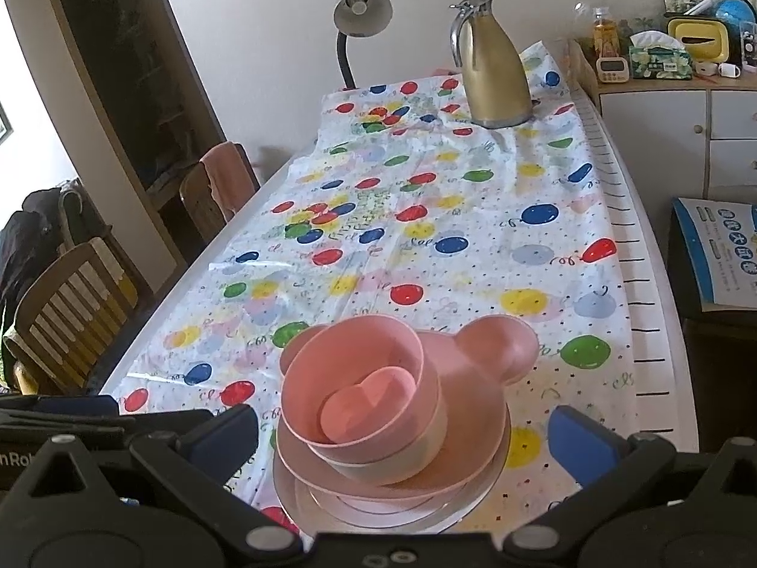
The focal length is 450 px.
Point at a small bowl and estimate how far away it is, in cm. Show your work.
Position in the image: (345, 352)
Endpoints: (287, 426), (425, 358)
Size in the image = √((425 − 287)² + (426 − 358)²) = 154 px
True size ≈ 11.3 cm
Depth = focal length × true size ÷ size in the image = 450 × 11.3 ÷ 154 = 33.0 cm
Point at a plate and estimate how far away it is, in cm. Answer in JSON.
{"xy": [475, 401], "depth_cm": 35.0}
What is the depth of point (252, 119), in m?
1.483
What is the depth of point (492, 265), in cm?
54.4
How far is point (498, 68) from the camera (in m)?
0.822
